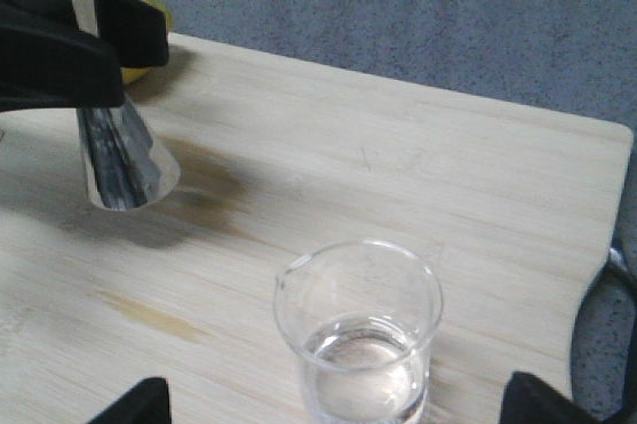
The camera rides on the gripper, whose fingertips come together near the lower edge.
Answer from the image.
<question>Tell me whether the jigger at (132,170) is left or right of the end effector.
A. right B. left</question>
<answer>B.</answer>
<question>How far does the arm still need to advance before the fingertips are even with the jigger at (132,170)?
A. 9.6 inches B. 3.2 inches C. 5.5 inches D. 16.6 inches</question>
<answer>C.</answer>
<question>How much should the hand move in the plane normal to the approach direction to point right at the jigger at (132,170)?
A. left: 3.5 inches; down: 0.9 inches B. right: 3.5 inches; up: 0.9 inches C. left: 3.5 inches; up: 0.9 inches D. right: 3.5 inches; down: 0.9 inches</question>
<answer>C.</answer>
